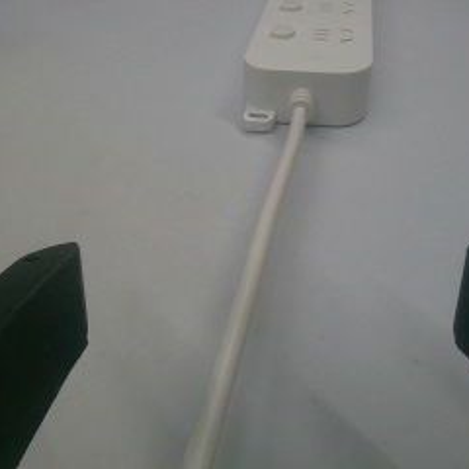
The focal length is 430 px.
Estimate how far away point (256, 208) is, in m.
0.190
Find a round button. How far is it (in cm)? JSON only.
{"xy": [282, 32], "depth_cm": 24.1}
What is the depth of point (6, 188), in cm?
20.8
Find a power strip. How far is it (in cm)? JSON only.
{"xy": [309, 47], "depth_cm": 22.8}
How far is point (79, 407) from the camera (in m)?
0.131
